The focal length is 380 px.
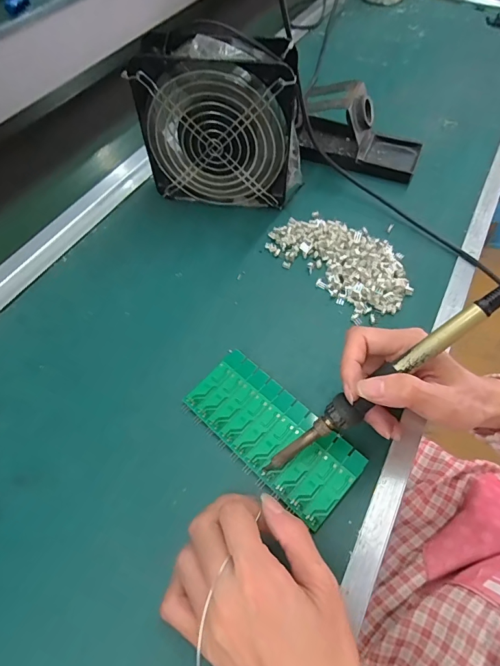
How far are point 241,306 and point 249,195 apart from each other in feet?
0.47

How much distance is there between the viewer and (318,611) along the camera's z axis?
0.20 metres

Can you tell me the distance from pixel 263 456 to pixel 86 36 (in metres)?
0.75

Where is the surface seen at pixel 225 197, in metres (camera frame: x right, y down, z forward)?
(-0.029, -0.156, 0.436)

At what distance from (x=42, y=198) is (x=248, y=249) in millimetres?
380

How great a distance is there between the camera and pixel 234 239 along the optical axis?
0.42 metres

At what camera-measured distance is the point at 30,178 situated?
56.8cm

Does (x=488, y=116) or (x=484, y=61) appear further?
(x=484, y=61)

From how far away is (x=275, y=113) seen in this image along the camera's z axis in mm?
352

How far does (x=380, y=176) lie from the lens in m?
0.47

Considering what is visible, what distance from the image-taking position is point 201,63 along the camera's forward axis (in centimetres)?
32.6

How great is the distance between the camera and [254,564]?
20.2 centimetres

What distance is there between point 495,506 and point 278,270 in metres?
0.33

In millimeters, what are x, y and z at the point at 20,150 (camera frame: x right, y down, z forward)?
(-333, -265, 551)

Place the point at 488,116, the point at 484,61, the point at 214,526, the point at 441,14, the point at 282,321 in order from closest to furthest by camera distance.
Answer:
the point at 214,526 < the point at 282,321 < the point at 488,116 < the point at 484,61 < the point at 441,14

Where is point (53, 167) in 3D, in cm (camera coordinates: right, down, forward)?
(-30.0, -25.2, 57.9)

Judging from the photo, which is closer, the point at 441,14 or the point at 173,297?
the point at 173,297

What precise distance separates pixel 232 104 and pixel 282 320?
0.20 metres

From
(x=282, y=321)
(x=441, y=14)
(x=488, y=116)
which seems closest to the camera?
(x=282, y=321)

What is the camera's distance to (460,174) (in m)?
0.48

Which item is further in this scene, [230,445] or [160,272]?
[160,272]

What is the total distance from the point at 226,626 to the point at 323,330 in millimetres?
238

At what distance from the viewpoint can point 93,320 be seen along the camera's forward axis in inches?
14.37
